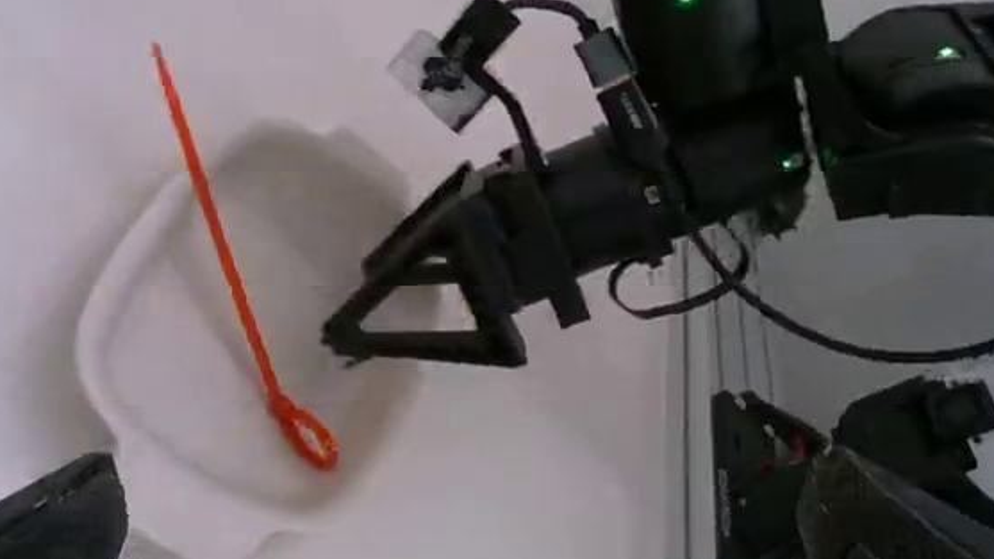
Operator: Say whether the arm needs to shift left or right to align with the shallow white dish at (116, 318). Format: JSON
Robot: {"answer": "left"}
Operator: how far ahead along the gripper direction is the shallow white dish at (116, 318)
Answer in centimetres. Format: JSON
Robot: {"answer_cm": 17.1}
